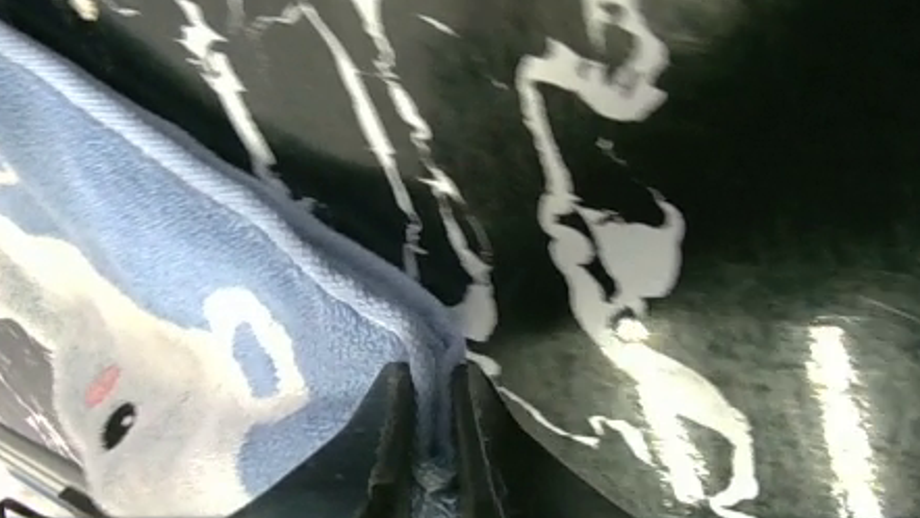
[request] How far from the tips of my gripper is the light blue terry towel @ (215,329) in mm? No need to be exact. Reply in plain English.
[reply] Straight-line range from the fingertips to the light blue terry towel: 66 mm.
